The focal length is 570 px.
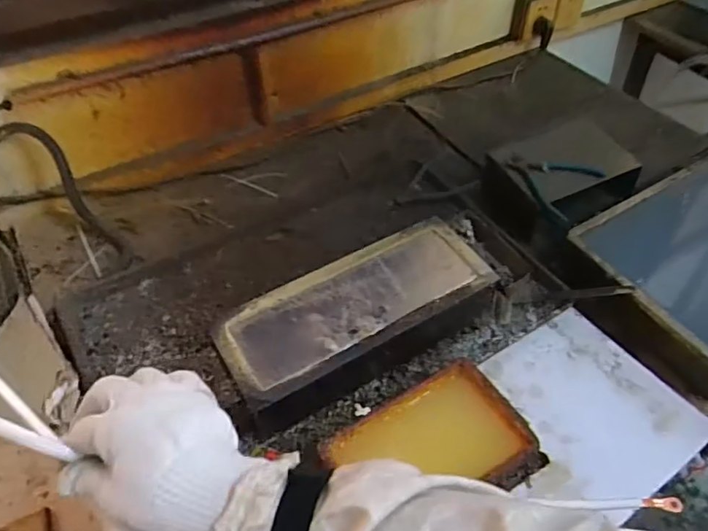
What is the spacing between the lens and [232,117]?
3.495ft

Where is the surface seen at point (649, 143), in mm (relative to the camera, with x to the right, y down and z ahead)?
(641, -265, 1192)

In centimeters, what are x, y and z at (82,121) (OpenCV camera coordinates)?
(-42.2, -22.5, 92.6)

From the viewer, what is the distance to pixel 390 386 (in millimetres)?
716

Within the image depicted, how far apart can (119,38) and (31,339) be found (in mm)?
472

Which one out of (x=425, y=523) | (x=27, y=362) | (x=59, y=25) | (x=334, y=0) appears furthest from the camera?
(x=334, y=0)

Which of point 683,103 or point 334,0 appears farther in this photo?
point 683,103

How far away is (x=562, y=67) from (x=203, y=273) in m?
0.948

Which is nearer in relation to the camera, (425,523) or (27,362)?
(425,523)

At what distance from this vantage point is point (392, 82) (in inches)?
46.91

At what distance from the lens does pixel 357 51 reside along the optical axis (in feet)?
3.637

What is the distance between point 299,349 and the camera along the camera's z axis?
0.670 meters

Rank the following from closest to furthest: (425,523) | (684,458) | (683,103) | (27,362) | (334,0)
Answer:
(425,523)
(684,458)
(27,362)
(334,0)
(683,103)

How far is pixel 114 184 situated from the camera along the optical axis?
1.031m

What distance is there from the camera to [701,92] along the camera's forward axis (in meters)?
1.294

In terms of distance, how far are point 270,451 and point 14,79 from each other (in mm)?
655

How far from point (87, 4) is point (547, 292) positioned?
2.578ft

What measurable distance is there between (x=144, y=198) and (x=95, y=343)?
12.59 inches

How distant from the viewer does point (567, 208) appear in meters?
0.912

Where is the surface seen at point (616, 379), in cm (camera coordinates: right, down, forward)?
(34.5, 15.0, 72.4)

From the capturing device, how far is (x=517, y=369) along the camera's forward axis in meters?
0.728

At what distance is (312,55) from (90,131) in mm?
405
